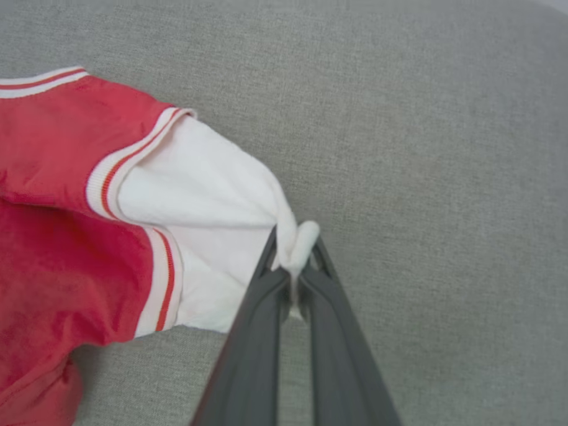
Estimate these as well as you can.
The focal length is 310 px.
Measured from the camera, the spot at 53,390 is 14.1 centimeters away.
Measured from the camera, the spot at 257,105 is 20.6 centimeters away.
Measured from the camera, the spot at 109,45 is 20.9 centimeters away.
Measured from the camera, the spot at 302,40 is 22.3 centimeters away.
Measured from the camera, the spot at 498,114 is 22.4 centimeters away.
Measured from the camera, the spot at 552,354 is 18.8 centimeters away.
